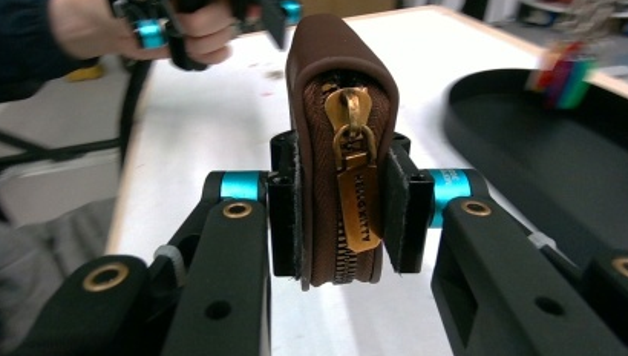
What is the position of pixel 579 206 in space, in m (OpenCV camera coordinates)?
(0.191, 0.020, 0.239)

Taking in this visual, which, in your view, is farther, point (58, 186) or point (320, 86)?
point (58, 186)

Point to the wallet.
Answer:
[339,149]

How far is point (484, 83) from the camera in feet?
1.152

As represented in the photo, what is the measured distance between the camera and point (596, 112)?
31.0 cm

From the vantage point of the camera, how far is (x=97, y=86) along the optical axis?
200.8cm

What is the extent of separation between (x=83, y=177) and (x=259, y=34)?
1.173m

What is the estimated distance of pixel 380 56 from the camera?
0.472 m

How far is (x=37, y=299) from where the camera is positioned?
0.304 m

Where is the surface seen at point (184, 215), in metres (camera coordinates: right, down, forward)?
(-0.101, 0.029, 0.258)

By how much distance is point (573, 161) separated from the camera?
27.6 cm

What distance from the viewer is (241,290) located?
0.167ft

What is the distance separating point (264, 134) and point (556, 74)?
0.904 ft

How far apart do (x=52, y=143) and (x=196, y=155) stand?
1.665 meters

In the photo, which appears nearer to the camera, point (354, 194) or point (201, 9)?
point (354, 194)

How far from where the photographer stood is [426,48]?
1.592 feet

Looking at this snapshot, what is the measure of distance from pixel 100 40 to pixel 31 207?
50.29 inches

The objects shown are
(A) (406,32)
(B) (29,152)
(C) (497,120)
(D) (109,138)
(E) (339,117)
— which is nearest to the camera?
(E) (339,117)
